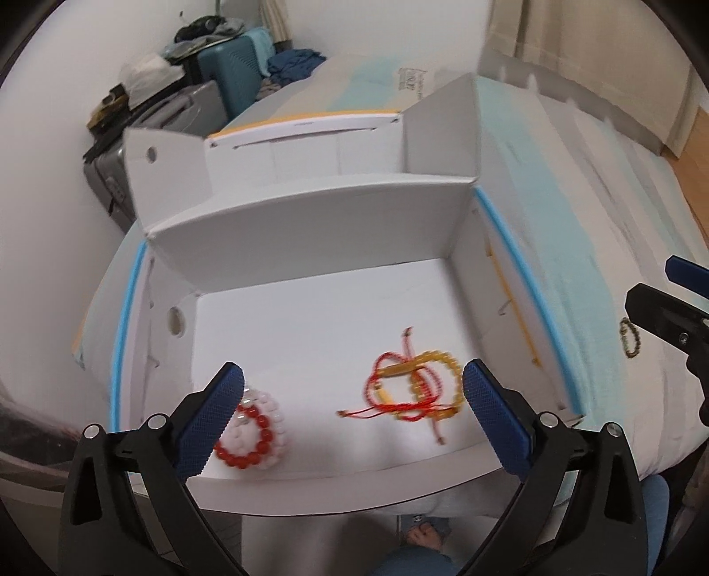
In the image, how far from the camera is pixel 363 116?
1.267ft

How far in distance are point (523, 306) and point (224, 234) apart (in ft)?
0.896

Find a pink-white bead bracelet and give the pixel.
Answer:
(266, 408)

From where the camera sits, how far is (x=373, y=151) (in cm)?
41.5

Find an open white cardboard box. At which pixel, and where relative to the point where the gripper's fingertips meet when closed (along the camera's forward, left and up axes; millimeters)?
[310,231], offset (128, 40, 93)

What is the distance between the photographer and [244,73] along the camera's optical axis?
668 mm

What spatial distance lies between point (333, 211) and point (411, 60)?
3.488 ft

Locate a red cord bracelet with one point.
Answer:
(390,395)

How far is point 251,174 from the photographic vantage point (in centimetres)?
40.2

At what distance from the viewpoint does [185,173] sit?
0.982ft

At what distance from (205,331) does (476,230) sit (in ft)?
1.043

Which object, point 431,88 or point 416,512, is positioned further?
point 431,88

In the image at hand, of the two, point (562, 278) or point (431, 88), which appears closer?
point (562, 278)

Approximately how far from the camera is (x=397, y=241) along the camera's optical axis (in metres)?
0.292

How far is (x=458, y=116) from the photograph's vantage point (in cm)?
23.5

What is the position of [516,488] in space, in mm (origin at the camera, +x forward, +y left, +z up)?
(191, -172, -207)

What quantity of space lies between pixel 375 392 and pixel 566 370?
0.173m

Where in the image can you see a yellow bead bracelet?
[437, 386]

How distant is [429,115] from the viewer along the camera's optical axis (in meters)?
0.303

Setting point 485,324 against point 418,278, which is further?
point 418,278

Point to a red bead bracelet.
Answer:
[251,439]

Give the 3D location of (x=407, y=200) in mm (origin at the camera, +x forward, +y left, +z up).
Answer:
(244, -52, 86)
